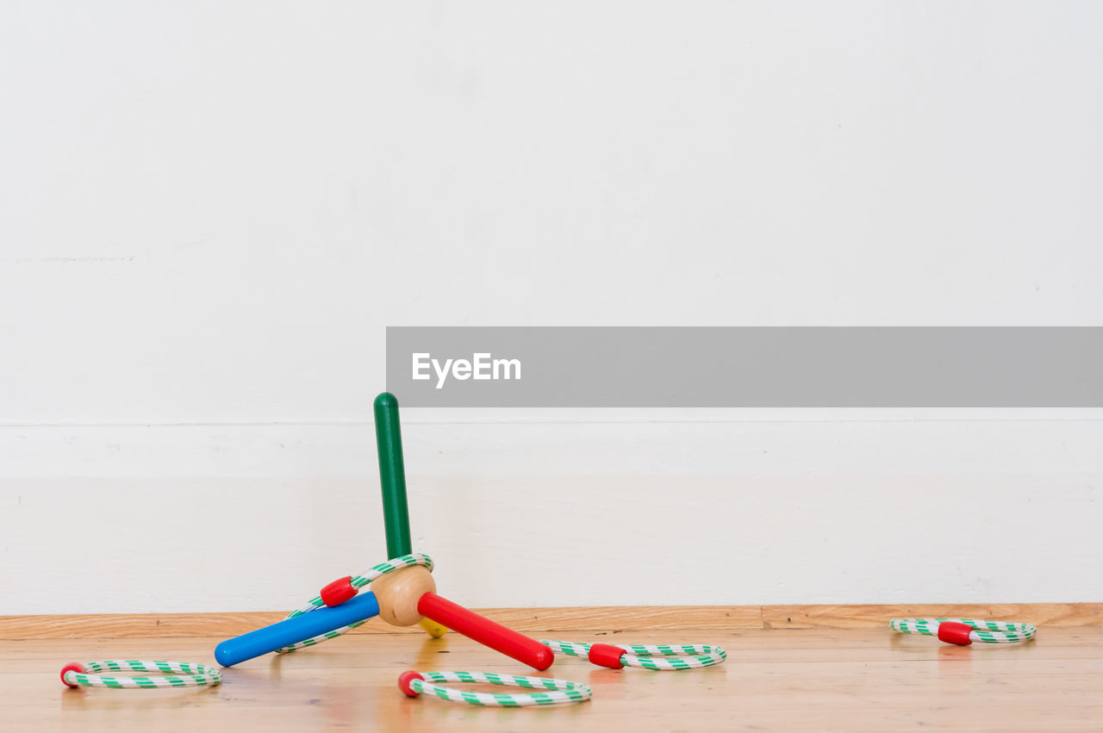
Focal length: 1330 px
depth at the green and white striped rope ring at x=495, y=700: 94 cm
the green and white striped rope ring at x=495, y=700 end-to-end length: 14 cm
